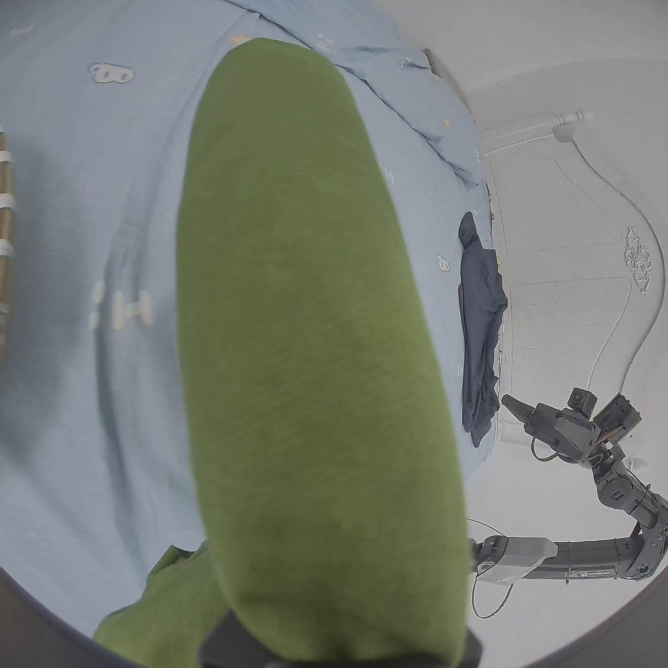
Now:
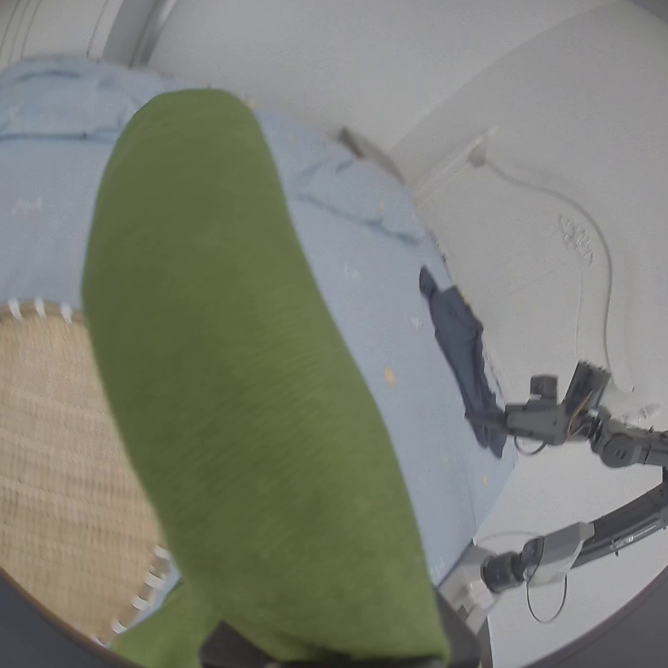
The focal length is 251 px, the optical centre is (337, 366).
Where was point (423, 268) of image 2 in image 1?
[469, 213]
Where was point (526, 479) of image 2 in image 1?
[490, 476]
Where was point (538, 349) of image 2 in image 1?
[554, 351]
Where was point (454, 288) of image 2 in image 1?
[492, 252]
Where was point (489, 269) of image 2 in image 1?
[535, 247]
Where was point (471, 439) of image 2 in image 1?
[457, 418]
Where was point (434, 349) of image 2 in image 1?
[452, 302]
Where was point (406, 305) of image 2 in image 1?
[438, 240]
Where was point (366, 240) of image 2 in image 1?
[416, 151]
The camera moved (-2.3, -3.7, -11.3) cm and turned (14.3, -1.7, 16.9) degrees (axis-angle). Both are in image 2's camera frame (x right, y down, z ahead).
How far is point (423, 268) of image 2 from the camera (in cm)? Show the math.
Same point in image 1: (469, 213)
Lens distortion: too large to triangulate
Depth ≈ 85.2 cm
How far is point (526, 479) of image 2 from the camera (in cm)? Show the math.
Same point in image 1: (490, 476)
Lens distortion: too large to triangulate
Depth ≈ 85.7 cm
